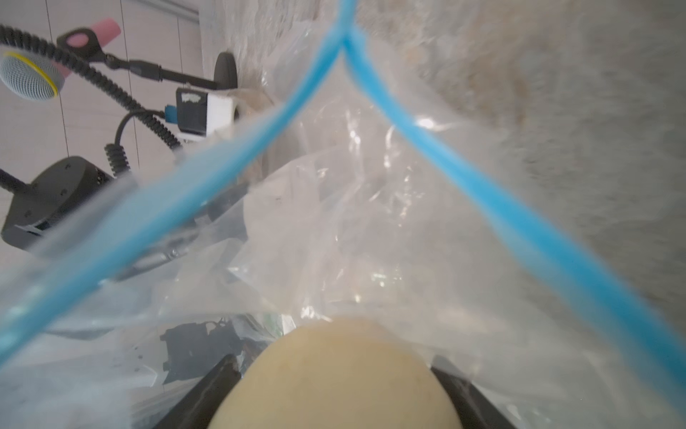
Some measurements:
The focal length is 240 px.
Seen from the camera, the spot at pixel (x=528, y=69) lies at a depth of 11.2 cm.
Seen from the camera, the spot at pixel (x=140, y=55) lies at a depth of 64.4 cm.
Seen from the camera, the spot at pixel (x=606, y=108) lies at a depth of 9.4 cm.
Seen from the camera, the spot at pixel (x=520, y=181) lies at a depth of 11.8 cm.
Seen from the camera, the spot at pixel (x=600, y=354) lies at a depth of 10.1 cm.
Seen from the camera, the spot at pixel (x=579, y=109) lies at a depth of 10.0 cm.
